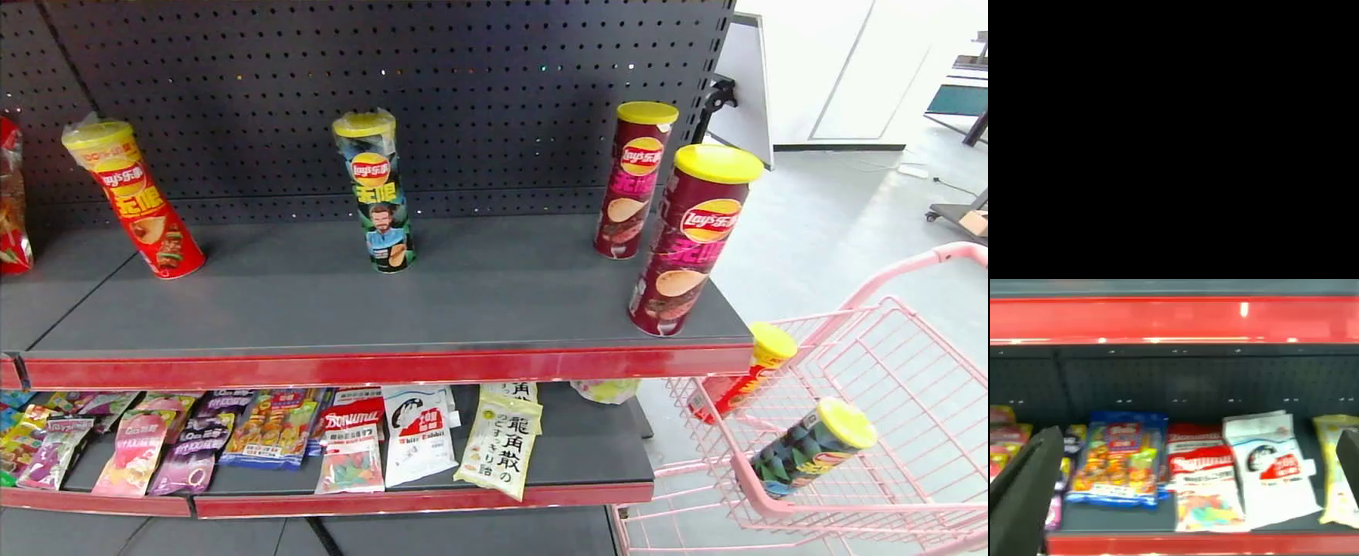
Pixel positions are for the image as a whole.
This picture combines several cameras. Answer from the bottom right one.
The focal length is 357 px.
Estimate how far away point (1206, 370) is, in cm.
71.1
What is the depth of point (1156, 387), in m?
0.74
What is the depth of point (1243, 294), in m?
0.31
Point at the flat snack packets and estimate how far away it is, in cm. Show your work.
Position in the image: (1114, 459)
Endpoints: (1079, 456), (1168, 460)
Apparent span = sqrt((1168 - 1079)^2 + (460 - 456)^2) = 89 px
Physical span ≈ 17.3 cm
Distance = focal length * physical span / apparent span = 357 * 17.3 / 89 = 69.4 cm
